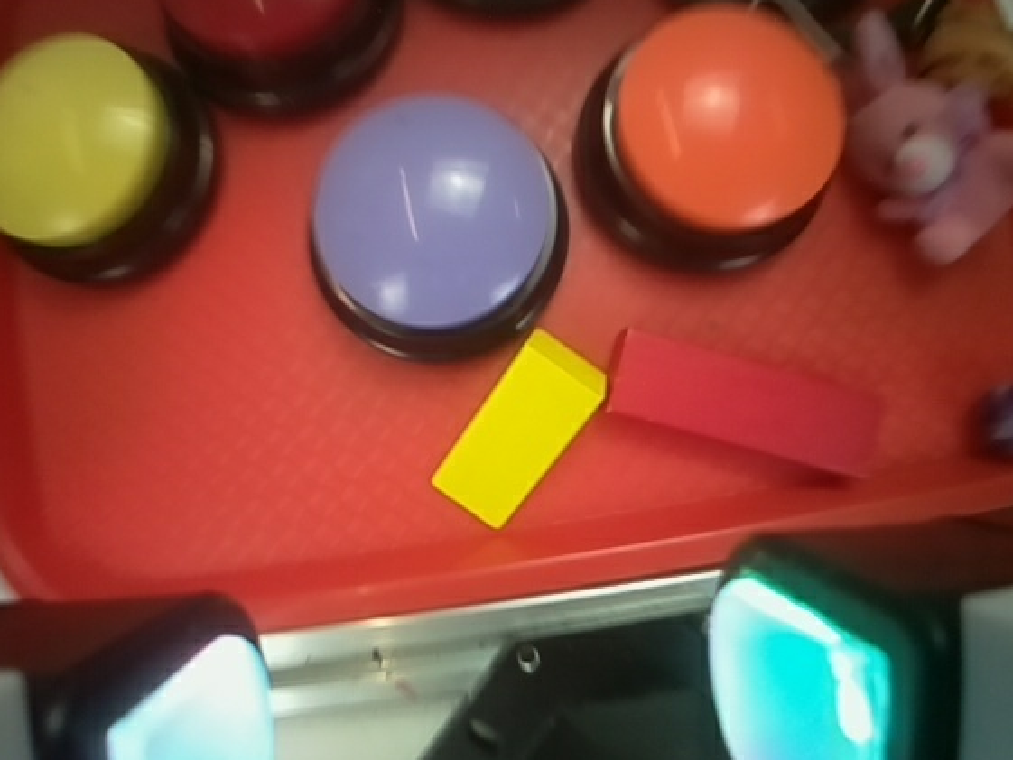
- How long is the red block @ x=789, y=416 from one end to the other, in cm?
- around 9 cm
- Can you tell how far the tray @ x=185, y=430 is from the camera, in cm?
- around 21 cm
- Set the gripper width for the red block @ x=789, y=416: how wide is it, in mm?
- around 26 mm
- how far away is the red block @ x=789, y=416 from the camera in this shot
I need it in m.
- around 0.19 m
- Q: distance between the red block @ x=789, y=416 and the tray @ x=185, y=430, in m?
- around 0.21 m
